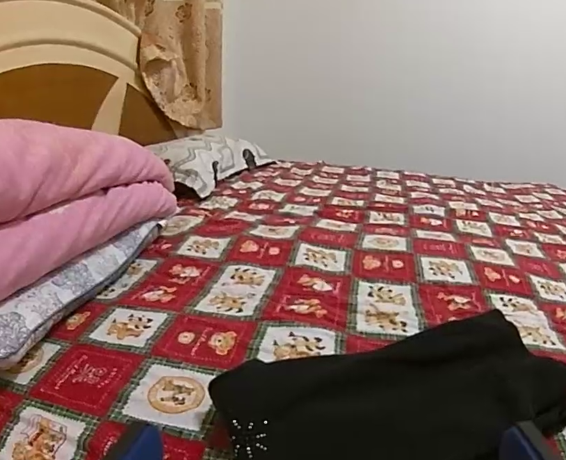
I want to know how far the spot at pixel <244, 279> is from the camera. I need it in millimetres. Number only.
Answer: 594
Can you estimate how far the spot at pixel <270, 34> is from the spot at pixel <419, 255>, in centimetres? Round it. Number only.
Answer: 201
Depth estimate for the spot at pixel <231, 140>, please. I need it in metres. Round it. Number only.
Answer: 1.32
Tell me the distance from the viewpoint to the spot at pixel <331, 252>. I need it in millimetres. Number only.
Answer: 686
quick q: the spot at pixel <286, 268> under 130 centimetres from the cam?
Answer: yes
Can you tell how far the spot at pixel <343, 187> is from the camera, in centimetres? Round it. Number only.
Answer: 121
